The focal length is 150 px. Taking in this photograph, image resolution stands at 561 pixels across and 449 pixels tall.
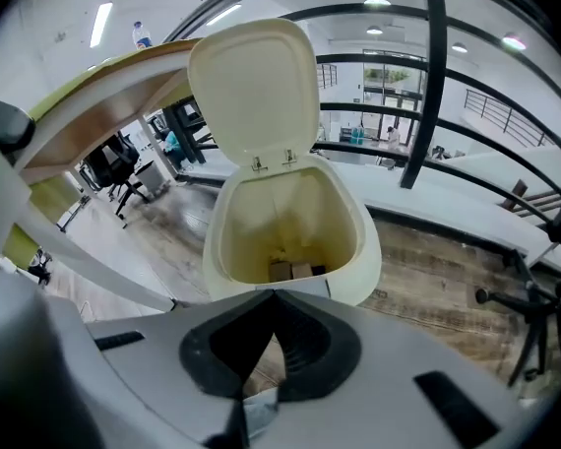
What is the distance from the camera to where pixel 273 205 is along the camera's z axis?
37.3 centimetres

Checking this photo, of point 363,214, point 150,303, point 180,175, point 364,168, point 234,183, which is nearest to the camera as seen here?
point 363,214

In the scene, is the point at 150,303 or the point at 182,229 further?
the point at 182,229

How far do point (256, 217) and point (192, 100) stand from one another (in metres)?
1.050

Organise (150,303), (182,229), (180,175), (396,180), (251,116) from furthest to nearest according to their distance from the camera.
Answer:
(180,175)
(182,229)
(396,180)
(150,303)
(251,116)

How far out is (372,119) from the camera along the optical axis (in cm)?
463.9

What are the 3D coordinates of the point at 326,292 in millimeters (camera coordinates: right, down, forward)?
(42, 62, 126)

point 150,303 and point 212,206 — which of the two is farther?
point 212,206

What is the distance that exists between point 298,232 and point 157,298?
2.020 ft

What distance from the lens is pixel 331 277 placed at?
5.17 inches

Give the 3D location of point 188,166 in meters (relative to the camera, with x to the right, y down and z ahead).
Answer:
(-0.812, -0.508, 1.123)

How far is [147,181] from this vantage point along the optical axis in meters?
1.090

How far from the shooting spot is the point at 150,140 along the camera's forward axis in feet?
3.218

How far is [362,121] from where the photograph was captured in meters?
4.847

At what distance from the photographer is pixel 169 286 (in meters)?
0.576

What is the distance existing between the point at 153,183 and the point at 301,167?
1.554 metres

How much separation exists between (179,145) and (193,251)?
102.9 centimetres

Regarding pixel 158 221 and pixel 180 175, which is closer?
pixel 158 221

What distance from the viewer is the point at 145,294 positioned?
41.8 centimetres

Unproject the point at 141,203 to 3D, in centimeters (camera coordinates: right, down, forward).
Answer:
(-143.0, -20.7, 116.4)

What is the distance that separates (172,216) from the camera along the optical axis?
910 mm

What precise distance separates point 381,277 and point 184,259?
0.867 m

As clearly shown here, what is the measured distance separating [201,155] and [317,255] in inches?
47.19
